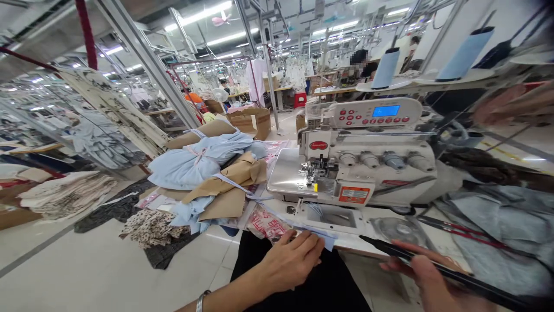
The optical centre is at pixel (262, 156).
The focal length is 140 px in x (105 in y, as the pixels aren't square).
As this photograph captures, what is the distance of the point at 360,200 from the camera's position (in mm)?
309

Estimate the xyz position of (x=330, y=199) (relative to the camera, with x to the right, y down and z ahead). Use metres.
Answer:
(0.170, 0.141, 0.339)

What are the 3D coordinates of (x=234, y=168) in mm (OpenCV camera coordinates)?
(-91, 49, 434)

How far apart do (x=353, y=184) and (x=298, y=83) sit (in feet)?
14.074

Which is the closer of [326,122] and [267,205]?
[326,122]

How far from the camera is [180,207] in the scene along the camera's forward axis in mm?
342

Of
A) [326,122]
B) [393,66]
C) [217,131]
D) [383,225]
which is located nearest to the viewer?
[326,122]

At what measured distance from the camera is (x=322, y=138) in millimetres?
263

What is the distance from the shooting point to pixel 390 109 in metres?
0.262

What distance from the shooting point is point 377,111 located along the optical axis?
27.0cm

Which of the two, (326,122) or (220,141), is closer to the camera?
(326,122)

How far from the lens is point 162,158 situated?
0.499 metres

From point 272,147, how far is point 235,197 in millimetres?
374

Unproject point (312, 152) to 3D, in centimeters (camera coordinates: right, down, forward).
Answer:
(10.4, -1.2, 28.2)

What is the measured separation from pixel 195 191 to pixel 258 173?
187 mm

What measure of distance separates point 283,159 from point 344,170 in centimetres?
16.7

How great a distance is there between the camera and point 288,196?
0.361 meters

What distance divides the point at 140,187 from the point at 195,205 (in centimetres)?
227.9

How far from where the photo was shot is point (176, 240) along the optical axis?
110.8cm

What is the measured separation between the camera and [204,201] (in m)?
0.349

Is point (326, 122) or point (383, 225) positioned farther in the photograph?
point (383, 225)

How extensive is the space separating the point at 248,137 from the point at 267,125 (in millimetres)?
1674

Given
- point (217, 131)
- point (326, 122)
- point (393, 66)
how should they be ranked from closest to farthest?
1. point (326, 122)
2. point (393, 66)
3. point (217, 131)
